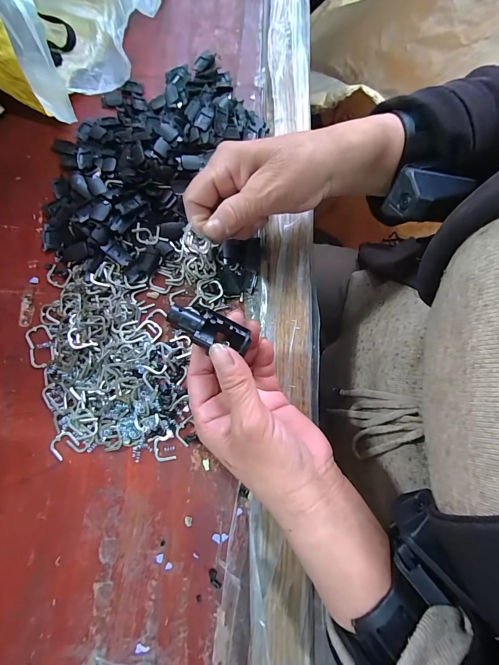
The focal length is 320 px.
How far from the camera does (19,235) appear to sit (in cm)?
28.7

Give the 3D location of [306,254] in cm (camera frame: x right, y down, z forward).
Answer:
(4.9, -6.7, 28.0)

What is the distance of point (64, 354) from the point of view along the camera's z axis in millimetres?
259

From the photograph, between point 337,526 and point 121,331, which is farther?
point 121,331

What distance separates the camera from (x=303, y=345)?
10.35 inches

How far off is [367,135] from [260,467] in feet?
0.726

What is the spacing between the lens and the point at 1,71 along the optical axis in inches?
9.94

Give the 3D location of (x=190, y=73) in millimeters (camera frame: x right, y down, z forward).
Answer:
(-58, -254, 318)

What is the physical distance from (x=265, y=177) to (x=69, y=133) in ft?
0.740

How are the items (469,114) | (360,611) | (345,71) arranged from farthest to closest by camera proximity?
1. (345,71)
2. (469,114)
3. (360,611)

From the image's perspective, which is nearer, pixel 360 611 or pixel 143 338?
pixel 360 611

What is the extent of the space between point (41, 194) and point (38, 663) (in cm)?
36.7

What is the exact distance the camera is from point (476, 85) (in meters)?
0.231

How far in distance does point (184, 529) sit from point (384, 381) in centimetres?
19.2

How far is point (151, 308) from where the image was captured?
0.913 ft

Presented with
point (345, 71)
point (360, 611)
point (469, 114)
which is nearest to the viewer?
point (360, 611)

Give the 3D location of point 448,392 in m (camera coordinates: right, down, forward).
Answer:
(0.097, 0.029, 0.158)

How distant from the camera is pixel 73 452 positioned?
25.2 cm

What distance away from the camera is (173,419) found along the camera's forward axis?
25.9 cm

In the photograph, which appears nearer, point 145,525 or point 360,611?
point 360,611

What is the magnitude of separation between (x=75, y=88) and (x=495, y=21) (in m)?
0.521

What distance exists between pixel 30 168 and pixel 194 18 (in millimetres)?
236

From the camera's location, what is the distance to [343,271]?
41.2 cm
